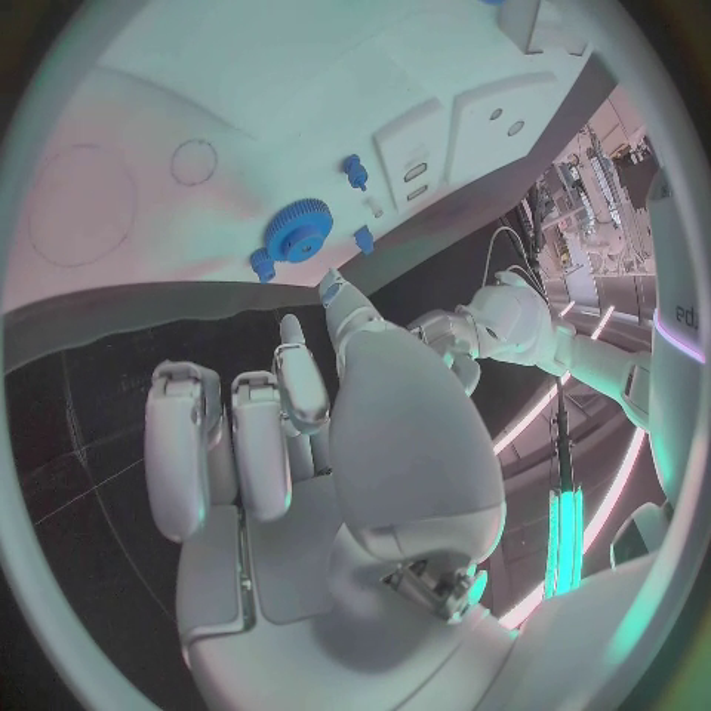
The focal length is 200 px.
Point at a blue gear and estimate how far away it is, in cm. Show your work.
Position in the image: (302, 228)
Edge pixels: (271, 258), (325, 205)
Size in the image = sqrt((325 - 271)^2 + (258 - 205)^2) = 76 px
True size ≈ 5.8 cm
Depth = focal length * true size / size in the image = 200 * 5.8 / 76 = 15.3 cm
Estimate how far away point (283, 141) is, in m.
0.08
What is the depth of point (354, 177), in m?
0.12
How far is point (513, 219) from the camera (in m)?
0.53
